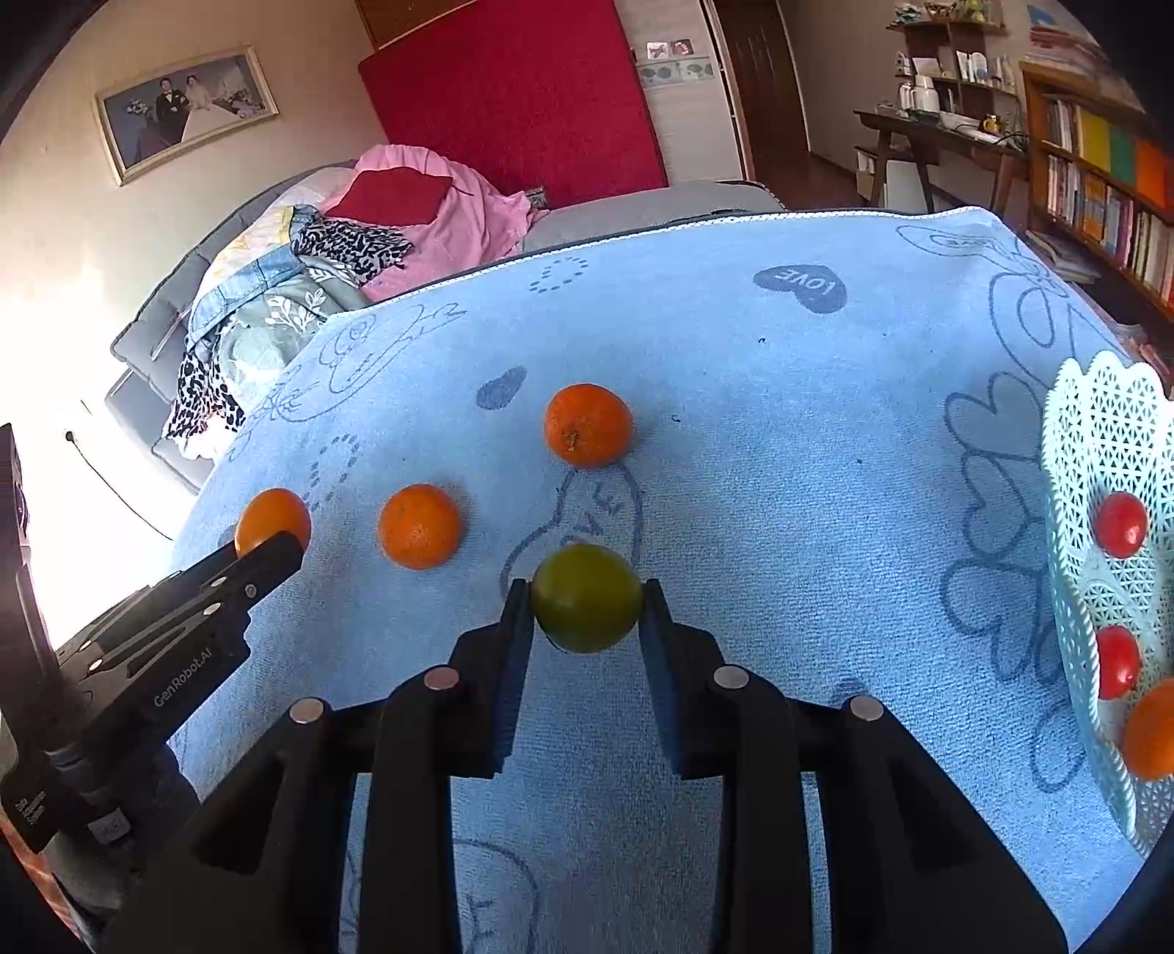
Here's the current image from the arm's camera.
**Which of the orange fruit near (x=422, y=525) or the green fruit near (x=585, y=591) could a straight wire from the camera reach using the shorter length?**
The green fruit

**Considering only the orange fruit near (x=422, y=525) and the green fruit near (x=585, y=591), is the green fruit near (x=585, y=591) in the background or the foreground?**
The foreground

